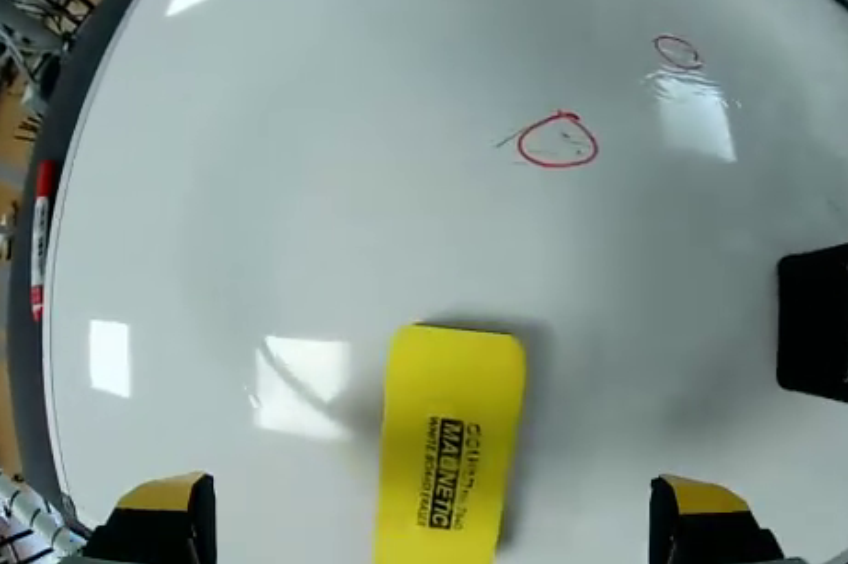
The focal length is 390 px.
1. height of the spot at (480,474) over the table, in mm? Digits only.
26
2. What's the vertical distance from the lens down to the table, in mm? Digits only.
161
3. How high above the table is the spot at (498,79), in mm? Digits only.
0
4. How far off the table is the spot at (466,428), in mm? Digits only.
26
